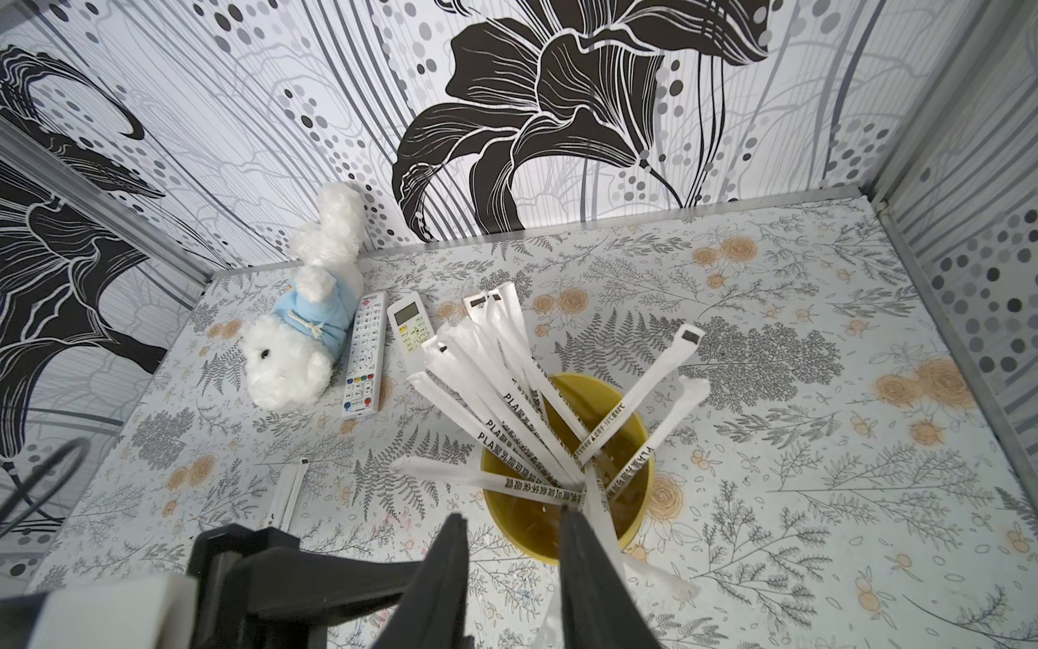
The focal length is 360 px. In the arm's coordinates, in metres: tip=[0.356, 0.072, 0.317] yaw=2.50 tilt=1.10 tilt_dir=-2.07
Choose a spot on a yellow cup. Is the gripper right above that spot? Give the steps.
Yellow cup: at (589, 404)
Spot straight below the gripper: (601, 582)
Error right in the image ~ 0.014 m (measured parallel to the ground, though from here the point appears left of the landing spot)
Error up in the image ~ 0.102 m
Image right, in the arm's axes = (cos(yaw), sin(yaw)) = (cos(2.50), sin(2.50)) = (-0.801, 0.598)
Image up, in the arm's axes = (-sin(yaw), cos(yaw)) = (-0.598, -0.801)
Move = error right * image right + error up * image up = 0.014 * (-0.801, 0.598) + 0.102 * (-0.598, -0.801) = (-0.072, -0.073) m
Target = tip + move = (0.356, 0.072) + (-0.072, -0.073) = (0.284, -0.001) m
Length of the move = sqrt((-0.072)**2 + (-0.073)**2) = 0.103 m
Lined up (within 0.02 m)? 0.103 >= 0.02, so no
